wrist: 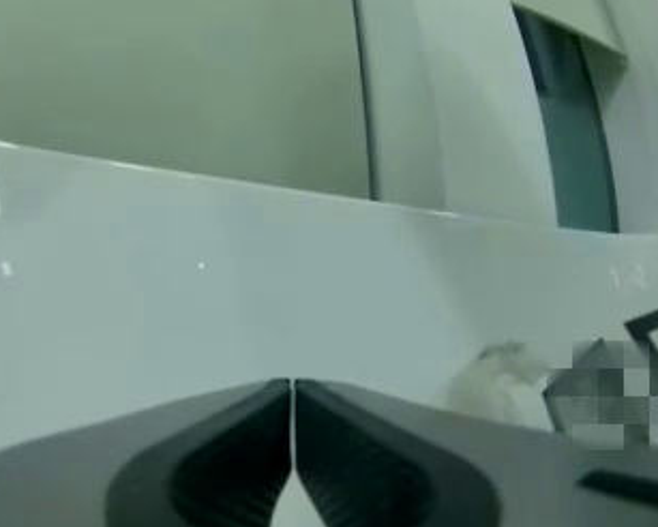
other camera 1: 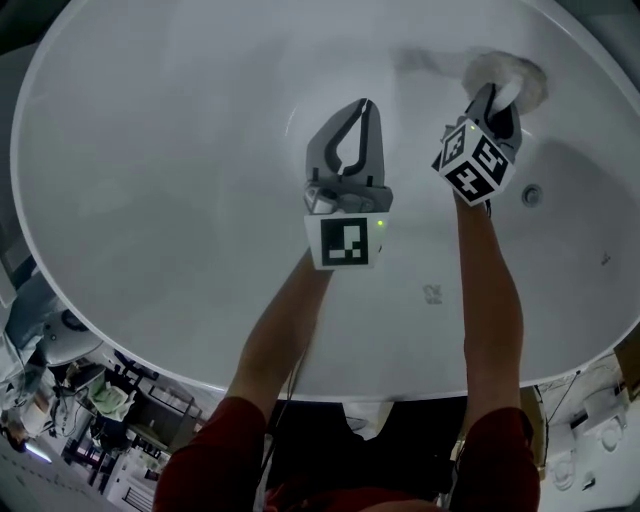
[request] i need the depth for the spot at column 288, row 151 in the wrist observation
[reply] Roughly 45.9 centimetres
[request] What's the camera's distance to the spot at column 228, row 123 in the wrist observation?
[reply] Roughly 43.2 centimetres
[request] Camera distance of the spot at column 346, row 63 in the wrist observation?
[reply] Roughly 48.7 centimetres
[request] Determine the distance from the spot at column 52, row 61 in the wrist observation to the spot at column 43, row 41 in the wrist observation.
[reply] Roughly 4.3 centimetres
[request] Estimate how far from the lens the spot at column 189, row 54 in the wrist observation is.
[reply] Roughly 40.3 centimetres
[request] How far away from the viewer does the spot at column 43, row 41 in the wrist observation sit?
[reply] Roughly 31.5 centimetres
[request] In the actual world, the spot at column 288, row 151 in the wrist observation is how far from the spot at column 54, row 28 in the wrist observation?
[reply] Roughly 43.4 centimetres
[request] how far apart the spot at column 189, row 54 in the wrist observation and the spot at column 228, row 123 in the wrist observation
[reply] Roughly 13.1 centimetres
